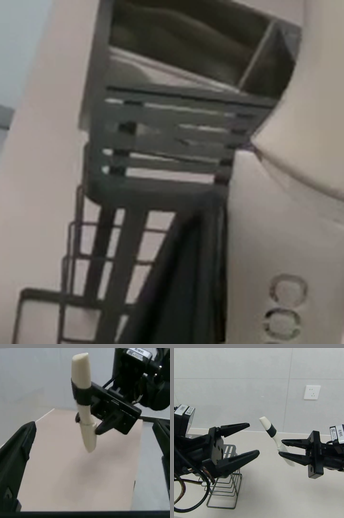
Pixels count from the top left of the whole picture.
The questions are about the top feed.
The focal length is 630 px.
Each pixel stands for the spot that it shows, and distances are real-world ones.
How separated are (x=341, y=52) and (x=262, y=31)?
4.037 feet

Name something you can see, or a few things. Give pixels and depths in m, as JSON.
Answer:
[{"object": "rack", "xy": [159, 172], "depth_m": 0.326}, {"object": "sink", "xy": [197, 41], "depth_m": 1.263}]

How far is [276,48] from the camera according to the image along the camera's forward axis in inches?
51.10

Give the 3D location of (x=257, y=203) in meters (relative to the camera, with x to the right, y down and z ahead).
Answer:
(0.015, 0.006, 0.109)

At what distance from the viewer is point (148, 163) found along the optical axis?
0.327m

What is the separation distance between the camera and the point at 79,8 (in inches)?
39.15

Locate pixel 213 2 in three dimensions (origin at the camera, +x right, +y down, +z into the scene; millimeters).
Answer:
(82, -319, 1215)

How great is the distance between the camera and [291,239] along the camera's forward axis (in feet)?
0.356

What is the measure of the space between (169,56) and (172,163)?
0.950 m

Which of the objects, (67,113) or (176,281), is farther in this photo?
(67,113)

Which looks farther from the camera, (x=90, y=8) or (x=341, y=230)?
(x=90, y=8)

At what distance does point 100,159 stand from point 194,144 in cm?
5.9

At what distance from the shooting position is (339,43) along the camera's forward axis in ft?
0.333

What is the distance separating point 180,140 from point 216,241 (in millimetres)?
248

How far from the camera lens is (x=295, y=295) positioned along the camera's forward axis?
4.42 inches

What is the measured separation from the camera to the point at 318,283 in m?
0.111

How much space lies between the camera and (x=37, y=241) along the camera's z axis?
0.541 m
